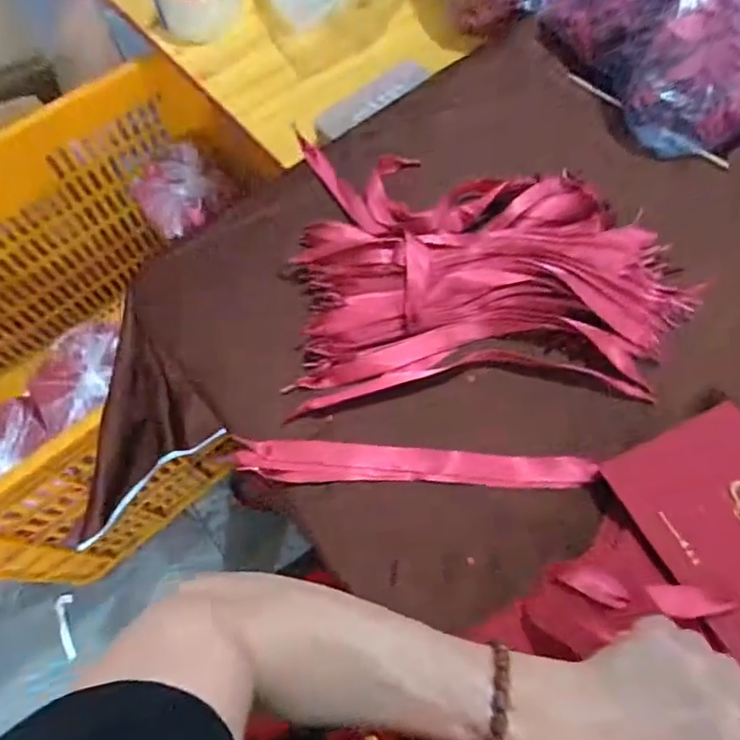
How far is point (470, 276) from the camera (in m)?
0.459
